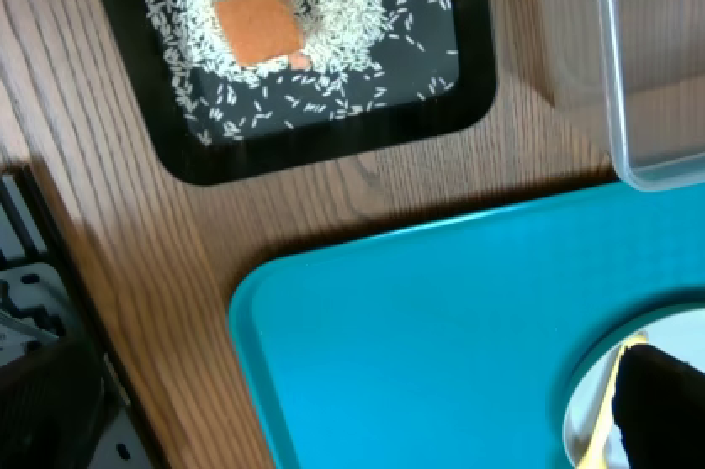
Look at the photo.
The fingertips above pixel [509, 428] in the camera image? Yes.
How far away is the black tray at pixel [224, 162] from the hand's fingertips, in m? 0.246 meters.
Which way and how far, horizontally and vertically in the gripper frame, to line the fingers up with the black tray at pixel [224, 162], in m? Left by 0.079 meters, down by 0.066 meters.
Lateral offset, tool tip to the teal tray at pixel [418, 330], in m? Right by 0.043 meters.
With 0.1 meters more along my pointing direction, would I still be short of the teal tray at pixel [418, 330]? Yes.
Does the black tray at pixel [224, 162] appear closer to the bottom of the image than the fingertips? No.
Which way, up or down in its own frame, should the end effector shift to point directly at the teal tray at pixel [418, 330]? Down.
